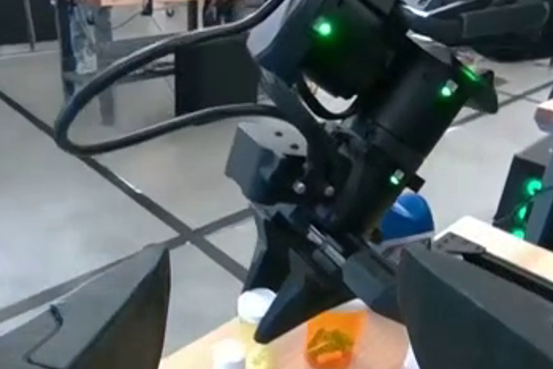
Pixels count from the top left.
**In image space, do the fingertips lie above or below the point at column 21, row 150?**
below

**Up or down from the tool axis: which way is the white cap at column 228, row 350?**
down

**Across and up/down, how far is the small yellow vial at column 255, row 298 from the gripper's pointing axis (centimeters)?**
left by 0.5 centimeters, down by 13.7 centimeters

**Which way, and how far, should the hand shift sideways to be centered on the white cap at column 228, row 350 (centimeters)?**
left by 2.1 centimeters

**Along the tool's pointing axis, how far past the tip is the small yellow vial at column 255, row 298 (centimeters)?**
20.1 centimeters

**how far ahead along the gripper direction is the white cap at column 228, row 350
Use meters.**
0.146 meters

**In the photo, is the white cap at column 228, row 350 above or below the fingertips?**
below

